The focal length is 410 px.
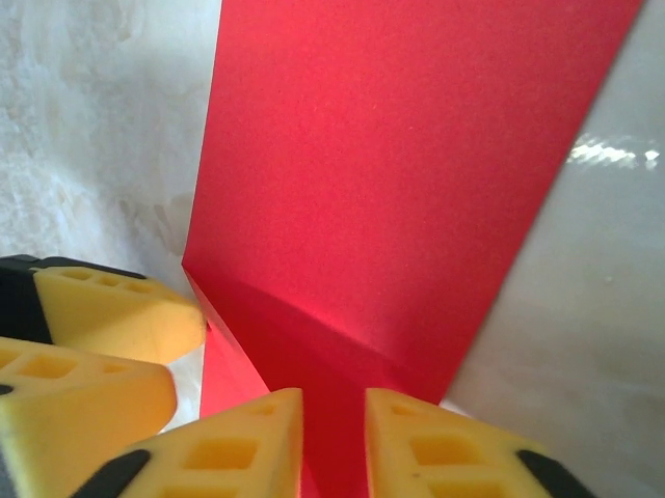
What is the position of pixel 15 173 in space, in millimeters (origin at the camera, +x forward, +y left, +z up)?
(315, 248, 62)

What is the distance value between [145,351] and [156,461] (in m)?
0.09

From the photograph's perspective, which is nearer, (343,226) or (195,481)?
(195,481)

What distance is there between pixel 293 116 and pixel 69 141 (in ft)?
0.58

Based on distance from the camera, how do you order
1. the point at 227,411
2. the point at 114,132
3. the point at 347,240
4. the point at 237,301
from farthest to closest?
the point at 114,132 → the point at 237,301 → the point at 347,240 → the point at 227,411

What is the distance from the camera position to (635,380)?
69 mm

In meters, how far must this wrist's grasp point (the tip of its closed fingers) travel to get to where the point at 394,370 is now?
0.02

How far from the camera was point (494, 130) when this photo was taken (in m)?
0.07

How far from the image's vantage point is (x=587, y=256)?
0.07m

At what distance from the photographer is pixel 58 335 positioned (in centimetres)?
14.1

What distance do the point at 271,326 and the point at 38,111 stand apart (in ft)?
0.72

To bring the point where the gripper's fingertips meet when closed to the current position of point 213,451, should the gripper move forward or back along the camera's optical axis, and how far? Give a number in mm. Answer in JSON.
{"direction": "back", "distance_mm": 23}

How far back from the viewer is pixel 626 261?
66 millimetres

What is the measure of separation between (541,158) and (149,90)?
140 millimetres

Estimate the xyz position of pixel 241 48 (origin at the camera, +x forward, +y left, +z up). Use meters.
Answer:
(0.114, 0.026, 0.057)

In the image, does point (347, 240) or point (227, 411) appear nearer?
point (227, 411)

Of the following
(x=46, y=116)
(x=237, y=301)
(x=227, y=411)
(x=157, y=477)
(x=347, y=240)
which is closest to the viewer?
(x=157, y=477)

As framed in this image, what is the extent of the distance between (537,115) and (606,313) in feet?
0.12

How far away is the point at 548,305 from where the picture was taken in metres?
0.07

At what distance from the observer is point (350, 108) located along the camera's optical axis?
0.310 ft

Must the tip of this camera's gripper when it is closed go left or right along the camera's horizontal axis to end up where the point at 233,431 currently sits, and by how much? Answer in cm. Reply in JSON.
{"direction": "left", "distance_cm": 1.8}

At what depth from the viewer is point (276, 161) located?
0.377 feet

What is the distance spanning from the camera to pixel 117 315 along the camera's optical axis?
0.14 meters

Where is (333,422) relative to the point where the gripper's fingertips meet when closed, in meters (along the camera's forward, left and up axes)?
(0.019, 0.001, -0.011)

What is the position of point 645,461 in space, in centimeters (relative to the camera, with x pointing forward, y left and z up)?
(7.0, -5.4, -3.6)

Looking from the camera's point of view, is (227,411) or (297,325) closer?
(227,411)
